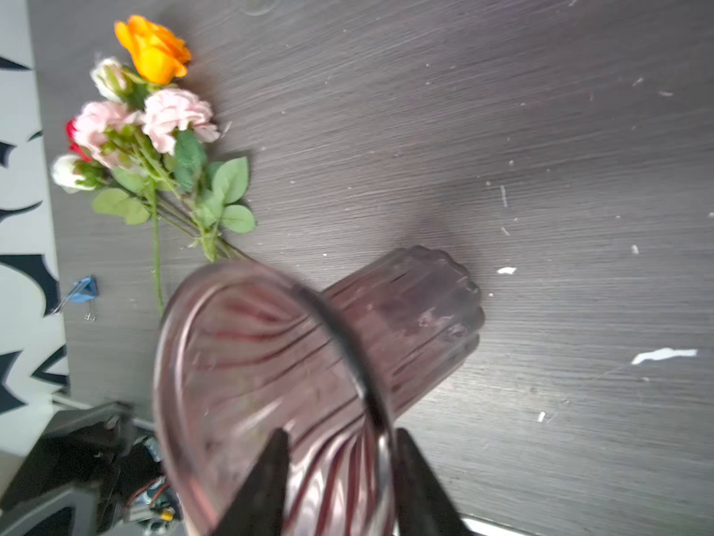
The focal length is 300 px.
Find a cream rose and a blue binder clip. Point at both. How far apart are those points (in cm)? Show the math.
Cream rose: at (174, 108), depth: about 32.3 cm
Blue binder clip: at (85, 291), depth: about 50.1 cm
Gap in the image plane: about 31.9 cm
Depth gap = 50.1 - 32.3 = 17.8 cm
Total distance = sqrt(gap in the image plane^2 + depth gap^2) = sqrt(31.9^2 + 17.8^2) = 36.5 cm
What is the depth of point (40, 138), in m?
0.56
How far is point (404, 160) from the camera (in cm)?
27.4
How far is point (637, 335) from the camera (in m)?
0.22
